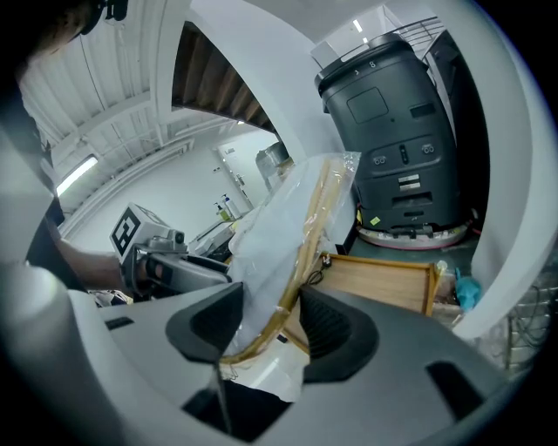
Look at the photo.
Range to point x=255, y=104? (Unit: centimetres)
160.4cm
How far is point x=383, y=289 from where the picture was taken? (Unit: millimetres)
238mm
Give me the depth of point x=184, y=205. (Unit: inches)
94.0in
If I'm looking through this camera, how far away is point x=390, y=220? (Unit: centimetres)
57.7cm
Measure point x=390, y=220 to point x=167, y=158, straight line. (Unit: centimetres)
343.2cm
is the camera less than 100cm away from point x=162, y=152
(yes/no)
no
